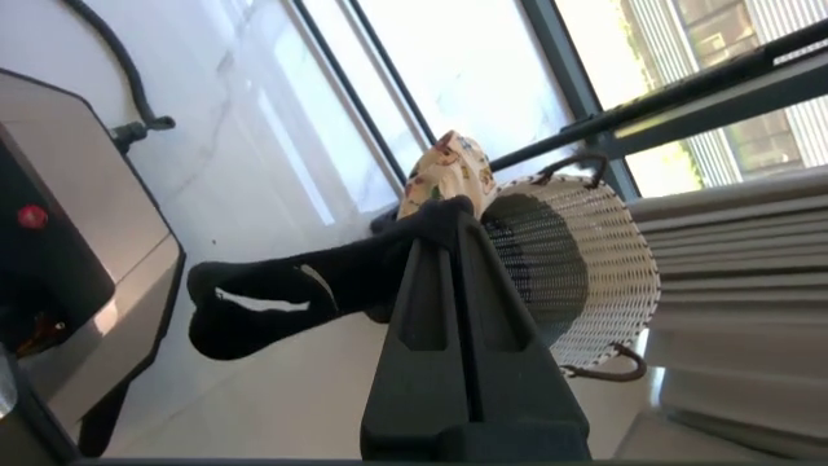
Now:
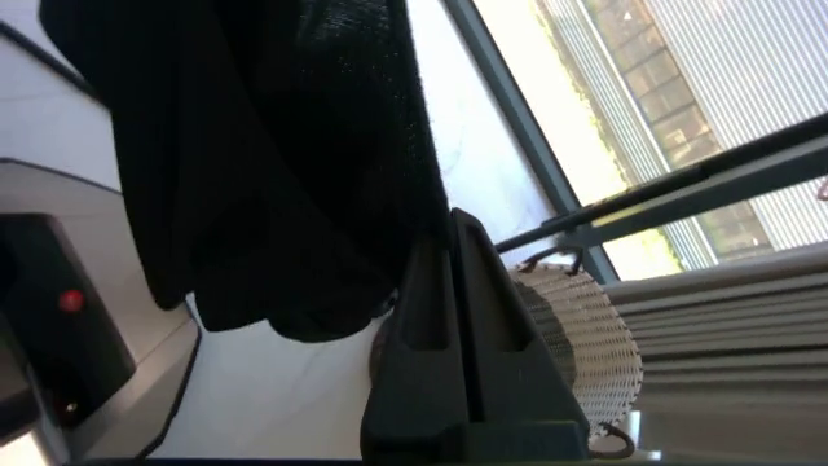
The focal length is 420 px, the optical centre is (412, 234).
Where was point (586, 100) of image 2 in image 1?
[618, 2]
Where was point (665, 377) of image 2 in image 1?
[681, 296]
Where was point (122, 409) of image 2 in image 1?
[104, 329]
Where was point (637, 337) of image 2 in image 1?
[656, 255]
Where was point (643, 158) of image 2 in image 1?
[674, 67]
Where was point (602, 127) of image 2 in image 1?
[632, 32]
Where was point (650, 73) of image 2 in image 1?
out of view
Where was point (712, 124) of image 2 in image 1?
[757, 26]
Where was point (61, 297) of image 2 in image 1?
[19, 212]
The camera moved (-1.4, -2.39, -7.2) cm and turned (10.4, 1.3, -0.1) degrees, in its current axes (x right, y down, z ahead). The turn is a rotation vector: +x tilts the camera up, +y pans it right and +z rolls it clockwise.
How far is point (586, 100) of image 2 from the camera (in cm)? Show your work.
Same point in image 1: (618, 2)
Lens distortion: small
Without the rotation = (618, 2) rotated by (-10.4, -1.3, 0.1) degrees = (591, 95)
Disparity in x = 591 − 586 = 5 px, too small to triangulate
Depth by eye ≈ 217.5 cm
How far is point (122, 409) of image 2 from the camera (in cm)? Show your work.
Same point in image 1: (104, 329)
Lens distortion: small
Without the rotation = (104, 329) rotated by (-10.4, -1.3, 0.1) degrees = (69, 415)
Disparity in x = 69 − 122 = -53 px
Pixels from centre = 69 − 412 = -343 px
Depth = (focal length × move right − pixels from centre × move ahead) ÷ disparity = (420 × (-1.4) − (-343) × (-7.2)) ÷ (-53) = (-588 − 2469.6) ÷ (-53) = -3057.6 ÷ (-53) = 57.7 cm
